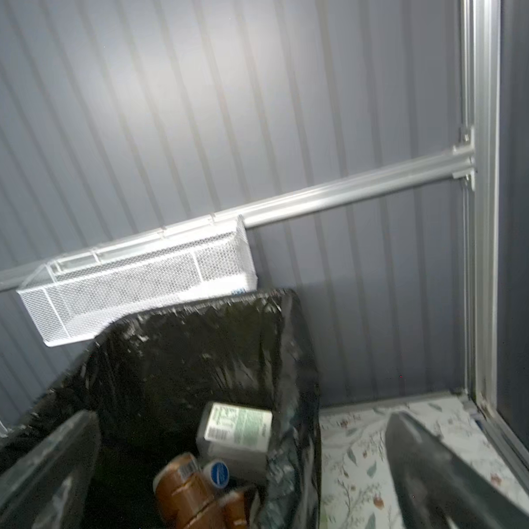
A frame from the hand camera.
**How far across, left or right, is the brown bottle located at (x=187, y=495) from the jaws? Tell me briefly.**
61 mm left.

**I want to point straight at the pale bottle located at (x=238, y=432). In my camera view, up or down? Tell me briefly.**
Down, in the image.

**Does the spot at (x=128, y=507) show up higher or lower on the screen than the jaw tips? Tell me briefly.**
The spot at (x=128, y=507) is lower in the 2D image.

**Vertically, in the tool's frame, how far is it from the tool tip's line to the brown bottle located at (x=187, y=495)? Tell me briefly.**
Around 292 mm down, I think.

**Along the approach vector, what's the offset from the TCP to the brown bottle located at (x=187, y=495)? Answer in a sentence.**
That'd be 128 mm.

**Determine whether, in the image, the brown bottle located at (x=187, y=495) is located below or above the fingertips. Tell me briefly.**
The brown bottle located at (x=187, y=495) appears below the fingertips in the image.

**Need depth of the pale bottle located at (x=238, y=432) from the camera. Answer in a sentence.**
It's roughly 433 mm from the lens.

